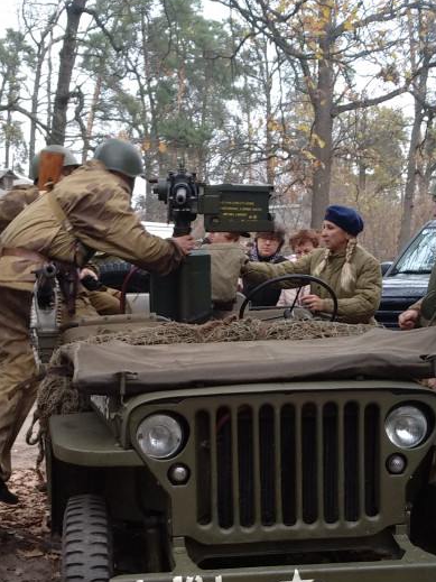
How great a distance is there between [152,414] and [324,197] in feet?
63.0

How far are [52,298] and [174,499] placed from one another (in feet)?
6.74

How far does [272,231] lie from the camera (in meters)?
6.65

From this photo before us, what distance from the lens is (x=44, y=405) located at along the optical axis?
14.9ft

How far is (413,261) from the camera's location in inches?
443

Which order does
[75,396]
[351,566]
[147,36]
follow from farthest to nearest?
1. [147,36]
2. [75,396]
3. [351,566]

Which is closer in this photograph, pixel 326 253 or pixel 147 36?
pixel 326 253

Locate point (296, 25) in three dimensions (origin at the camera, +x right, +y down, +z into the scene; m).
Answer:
(0.74, -2.47, 10.50)

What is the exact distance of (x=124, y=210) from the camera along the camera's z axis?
5.79 meters

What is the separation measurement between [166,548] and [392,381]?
3.37ft

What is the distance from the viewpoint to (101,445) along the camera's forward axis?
373 centimetres

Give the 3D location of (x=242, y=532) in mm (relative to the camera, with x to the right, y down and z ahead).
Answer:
(85, 830, 3684)

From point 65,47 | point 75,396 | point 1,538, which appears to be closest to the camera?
point 75,396

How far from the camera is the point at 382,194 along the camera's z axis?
153 ft

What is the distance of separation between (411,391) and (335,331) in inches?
35.4

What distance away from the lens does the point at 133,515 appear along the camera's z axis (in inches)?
164

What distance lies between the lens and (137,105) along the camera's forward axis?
1332 inches

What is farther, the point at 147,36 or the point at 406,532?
the point at 147,36

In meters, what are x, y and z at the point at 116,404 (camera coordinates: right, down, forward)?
(-0.36, 0.40, 3.84)

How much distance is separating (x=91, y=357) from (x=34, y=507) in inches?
125

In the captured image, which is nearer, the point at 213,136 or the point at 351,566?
the point at 351,566

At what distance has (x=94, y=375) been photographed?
362 centimetres

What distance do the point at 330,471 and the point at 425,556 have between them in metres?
0.44
